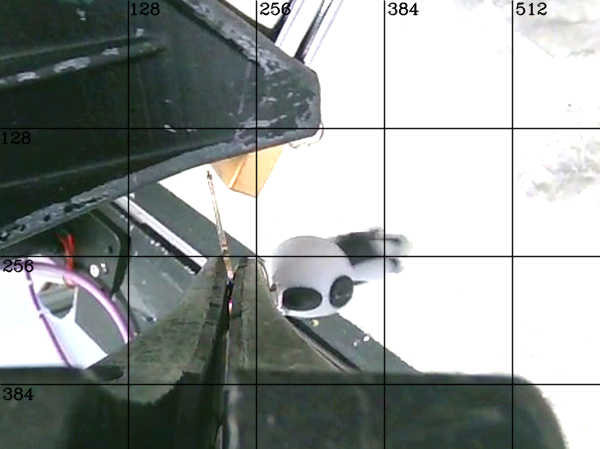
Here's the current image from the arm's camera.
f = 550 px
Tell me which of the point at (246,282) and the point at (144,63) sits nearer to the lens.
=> It's the point at (144,63).
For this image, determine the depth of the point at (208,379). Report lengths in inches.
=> Estimated at 3.0 inches.
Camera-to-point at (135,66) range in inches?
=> Close to 3.5 inches.
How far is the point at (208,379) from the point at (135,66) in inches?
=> About 2.1 inches, straight-line.
